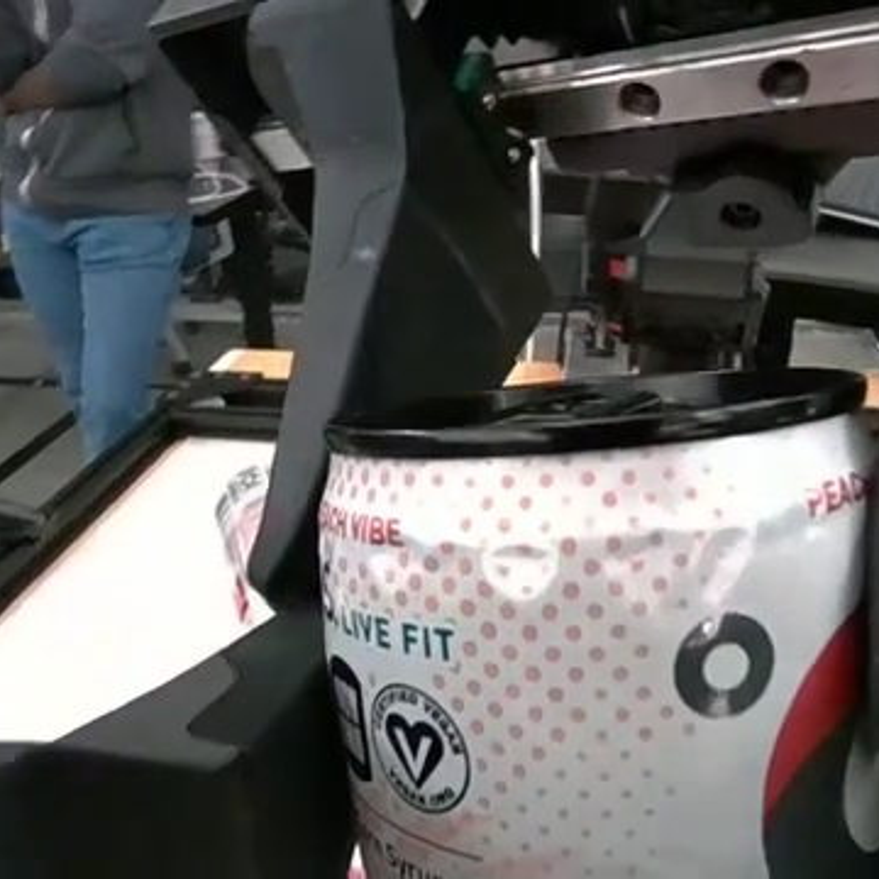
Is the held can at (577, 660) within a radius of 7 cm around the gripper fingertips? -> yes
